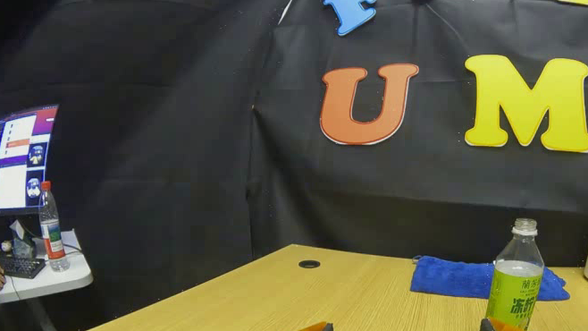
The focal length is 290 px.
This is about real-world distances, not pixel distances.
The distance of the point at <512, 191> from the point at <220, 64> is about 953 millimetres.
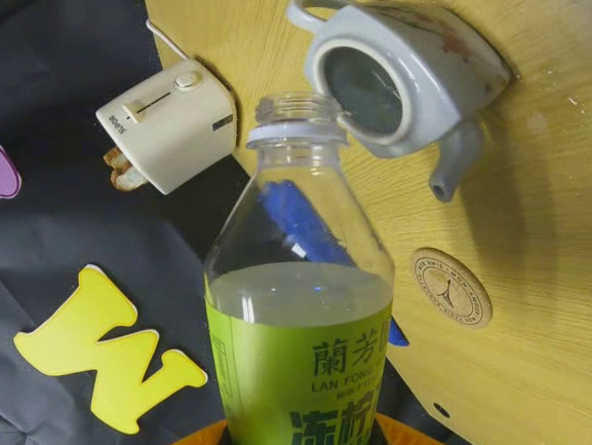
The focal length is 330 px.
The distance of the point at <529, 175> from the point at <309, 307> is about 135 millimetres.
